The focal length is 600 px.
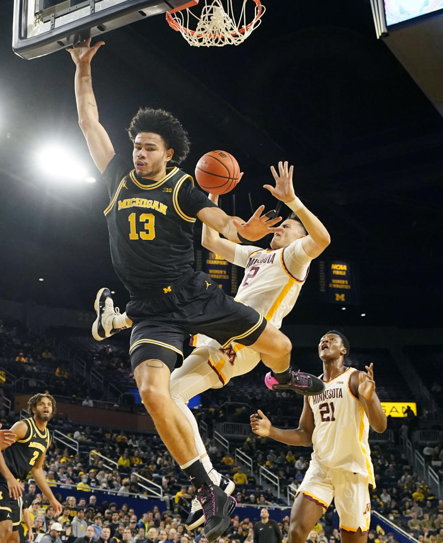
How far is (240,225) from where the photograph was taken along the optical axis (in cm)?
395

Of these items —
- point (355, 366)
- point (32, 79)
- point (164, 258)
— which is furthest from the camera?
point (355, 366)

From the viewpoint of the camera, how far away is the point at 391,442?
23.7 meters

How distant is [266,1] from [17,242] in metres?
13.9

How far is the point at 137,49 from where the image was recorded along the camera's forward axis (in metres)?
11.3

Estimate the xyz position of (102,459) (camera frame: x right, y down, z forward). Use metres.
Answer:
(-3.48, 5.52, 17.55)

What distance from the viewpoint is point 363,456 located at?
220 inches

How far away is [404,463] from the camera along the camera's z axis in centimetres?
2194

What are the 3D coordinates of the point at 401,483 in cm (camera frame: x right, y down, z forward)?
(585, 689, 1948)

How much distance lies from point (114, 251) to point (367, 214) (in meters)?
18.9

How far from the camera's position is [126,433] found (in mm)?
22000

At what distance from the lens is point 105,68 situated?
12.5m

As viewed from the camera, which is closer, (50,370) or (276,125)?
(276,125)

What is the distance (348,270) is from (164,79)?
511 inches

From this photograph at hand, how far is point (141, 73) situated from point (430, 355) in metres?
21.9

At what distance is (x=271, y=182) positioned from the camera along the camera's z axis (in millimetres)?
17562

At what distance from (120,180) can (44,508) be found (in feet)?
33.8

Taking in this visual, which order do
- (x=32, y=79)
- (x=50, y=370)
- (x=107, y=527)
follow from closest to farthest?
(x=107, y=527)
(x=32, y=79)
(x=50, y=370)

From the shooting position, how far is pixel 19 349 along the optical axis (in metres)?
22.2

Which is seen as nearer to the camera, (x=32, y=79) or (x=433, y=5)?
(x=433, y=5)

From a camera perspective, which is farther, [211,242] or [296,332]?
[296,332]

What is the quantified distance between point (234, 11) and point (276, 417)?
17063mm

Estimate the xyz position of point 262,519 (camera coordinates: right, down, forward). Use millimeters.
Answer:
(676, 4053, 9797)
